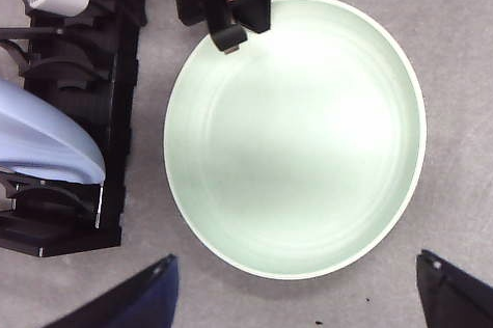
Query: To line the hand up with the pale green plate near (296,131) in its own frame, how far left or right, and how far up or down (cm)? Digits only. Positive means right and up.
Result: (-0.2, -2.3)
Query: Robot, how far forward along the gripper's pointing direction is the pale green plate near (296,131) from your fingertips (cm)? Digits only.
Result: 22.8
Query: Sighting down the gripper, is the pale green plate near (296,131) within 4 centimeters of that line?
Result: yes
